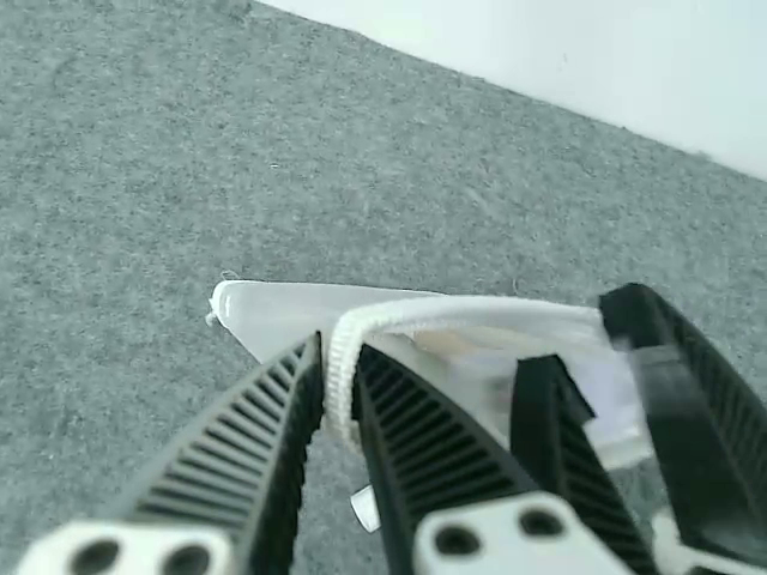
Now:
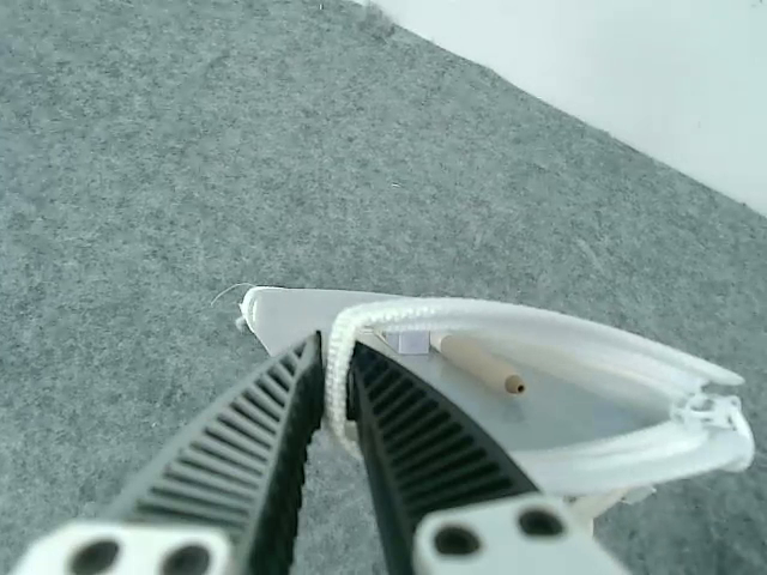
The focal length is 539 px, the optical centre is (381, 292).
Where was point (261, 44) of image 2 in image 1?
[111, 42]
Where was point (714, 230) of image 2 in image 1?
[598, 158]
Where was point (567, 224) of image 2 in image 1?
[455, 176]
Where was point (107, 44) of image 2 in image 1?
out of view
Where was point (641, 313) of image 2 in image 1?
[538, 250]
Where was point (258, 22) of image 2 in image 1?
[103, 18]
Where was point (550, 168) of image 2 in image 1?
[431, 123]
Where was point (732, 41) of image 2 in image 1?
out of view
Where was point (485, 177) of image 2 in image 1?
[367, 143]
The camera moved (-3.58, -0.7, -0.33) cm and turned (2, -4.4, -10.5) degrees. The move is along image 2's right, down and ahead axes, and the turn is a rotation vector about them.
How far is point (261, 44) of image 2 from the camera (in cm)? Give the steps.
Same point in image 1: (111, 42)
Lens distortion: small
Without the rotation = (111, 42) rotated by (-2, 4.4, 10.5) degrees = (210, 33)
Parallax in x = 210 - 261 = -51 px
Pixels from centre = 210 - 381 = -171 px
Depth = (focal length × move right - pixels from centre × move ahead) / parallax = (539 × (-3.58) - (-171) × (-0.33)) / (-51) = (-1929.62 - 56.43) / (-51) = -1986.05 / (-51) = 38.9 cm
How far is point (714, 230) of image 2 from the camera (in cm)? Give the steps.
Same point in image 1: (598, 158)
Lens distortion: small
Without the rotation = (598, 158) rotated by (-2, 4.4, 10.5) degrees = (666, 220)
Parallax in x = 666 - 714 = -48 px
Pixels from centre = 666 - 381 = 285 px
Depth = (focal length × move right - pixels from centre × move ahead) / parallax = (539 × (-3.58) - 285 × (-0.33)) / (-48) = (-1929.62 - (-94.05)) / (-48) = -1835.57 / (-48) = 38.2 cm
